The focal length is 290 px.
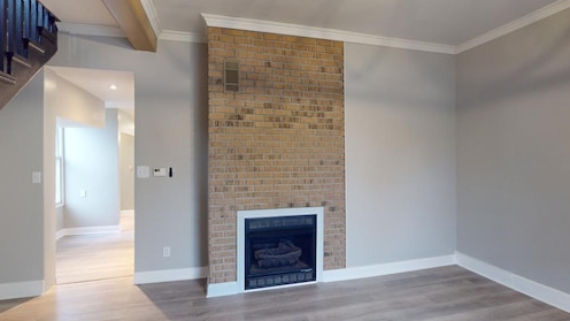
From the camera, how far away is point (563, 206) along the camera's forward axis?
2.74 m

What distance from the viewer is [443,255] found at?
375cm

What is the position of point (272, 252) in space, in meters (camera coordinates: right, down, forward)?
(-0.14, 1.02, 3.13)

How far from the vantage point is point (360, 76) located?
3509mm

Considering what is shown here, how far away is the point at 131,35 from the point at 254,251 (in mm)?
2467

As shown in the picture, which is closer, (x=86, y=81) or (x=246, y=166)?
(x=246, y=166)

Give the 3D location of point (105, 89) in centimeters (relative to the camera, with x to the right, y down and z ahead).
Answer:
(-252, -99, 400)

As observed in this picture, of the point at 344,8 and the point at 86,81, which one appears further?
the point at 86,81

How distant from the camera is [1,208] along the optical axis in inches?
106

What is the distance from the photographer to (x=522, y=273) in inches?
119

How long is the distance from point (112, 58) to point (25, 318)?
259 centimetres

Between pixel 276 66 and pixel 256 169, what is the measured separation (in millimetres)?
1128

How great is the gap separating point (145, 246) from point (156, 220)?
31 cm

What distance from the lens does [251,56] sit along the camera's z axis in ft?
10.1

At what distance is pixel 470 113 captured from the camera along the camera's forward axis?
145 inches

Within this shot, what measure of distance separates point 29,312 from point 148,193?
1438 mm

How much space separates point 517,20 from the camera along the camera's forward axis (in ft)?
10.3

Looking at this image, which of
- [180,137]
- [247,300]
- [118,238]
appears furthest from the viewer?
[118,238]

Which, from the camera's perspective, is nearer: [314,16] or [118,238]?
[314,16]

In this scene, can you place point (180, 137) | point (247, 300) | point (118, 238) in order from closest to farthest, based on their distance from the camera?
point (247, 300) < point (180, 137) < point (118, 238)

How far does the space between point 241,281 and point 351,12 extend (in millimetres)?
2920

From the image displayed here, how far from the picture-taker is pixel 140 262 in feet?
9.98

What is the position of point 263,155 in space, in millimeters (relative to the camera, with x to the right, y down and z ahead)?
(-235, -41, 3084)
